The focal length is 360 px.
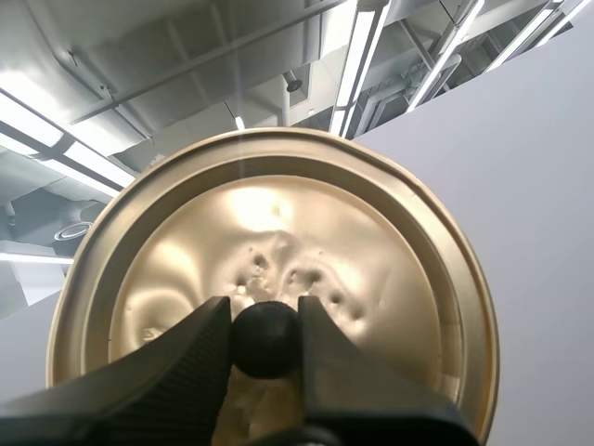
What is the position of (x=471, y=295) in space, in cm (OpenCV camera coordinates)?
(6.4, 2.8, 13.6)

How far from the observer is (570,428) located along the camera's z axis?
13.69 inches

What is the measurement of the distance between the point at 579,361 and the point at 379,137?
0.300m

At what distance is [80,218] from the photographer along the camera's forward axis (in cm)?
239.9

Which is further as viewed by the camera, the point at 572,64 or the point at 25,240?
the point at 25,240

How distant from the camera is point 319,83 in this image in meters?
2.901

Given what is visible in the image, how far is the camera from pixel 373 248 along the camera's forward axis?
5.91 inches

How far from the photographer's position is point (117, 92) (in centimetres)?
163.2

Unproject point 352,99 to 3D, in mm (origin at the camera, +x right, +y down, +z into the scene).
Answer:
(358, -887, 2645)

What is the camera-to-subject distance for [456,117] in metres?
0.379

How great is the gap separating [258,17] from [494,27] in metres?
2.374

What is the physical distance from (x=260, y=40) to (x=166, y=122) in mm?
683

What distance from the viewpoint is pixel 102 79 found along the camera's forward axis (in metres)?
1.530

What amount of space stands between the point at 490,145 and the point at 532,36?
9.916ft

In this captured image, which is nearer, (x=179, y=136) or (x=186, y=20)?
(x=186, y=20)

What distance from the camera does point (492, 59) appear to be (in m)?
3.425

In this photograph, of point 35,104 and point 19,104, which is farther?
point 35,104
